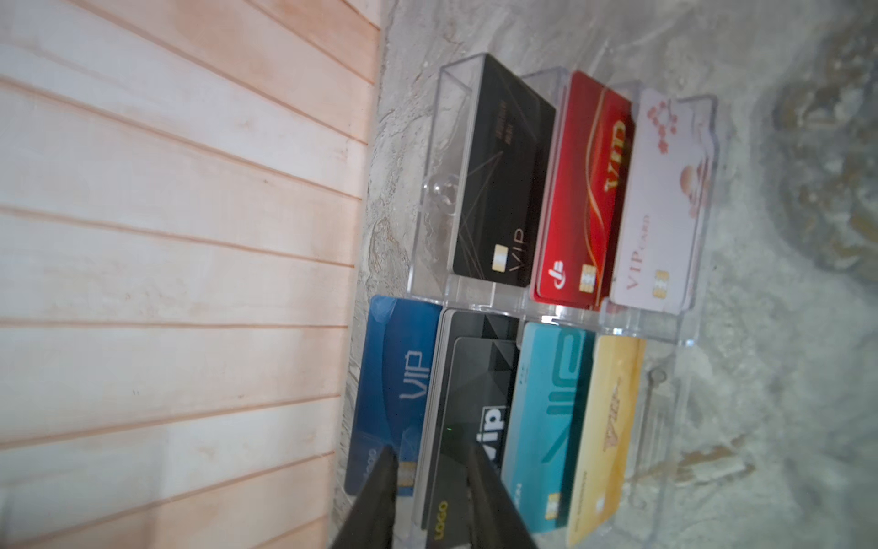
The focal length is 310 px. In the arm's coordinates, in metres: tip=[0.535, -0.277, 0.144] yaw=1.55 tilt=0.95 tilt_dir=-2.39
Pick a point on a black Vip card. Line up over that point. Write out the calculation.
Black Vip card: at (474, 404)
Going straight down, the gripper lands at: (510, 424)
Offset right in the image ≈ -0.010 m
Offset up in the image ≈ 0.009 m
Image right, in the arm's axes = (cos(yaw), sin(yaw)) = (cos(1.55), sin(1.55)) = (0.021, 1.000)
Image up, in the arm's axes = (-sin(yaw), cos(yaw)) = (-1.000, 0.021)
Move = offset right × image right + offset up × image up = -0.010 × (0.021, 1.000) + 0.009 × (-1.000, 0.021) = (-0.009, -0.010) m
New position = tip + move = (0.535, -0.277) + (-0.009, -0.010) = (0.526, -0.287) m
Length of the move = √((-0.009)² + (-0.010)²) = 0.013 m
Already lined up (within 0.02 m)? 0.013 < 0.02, so yes
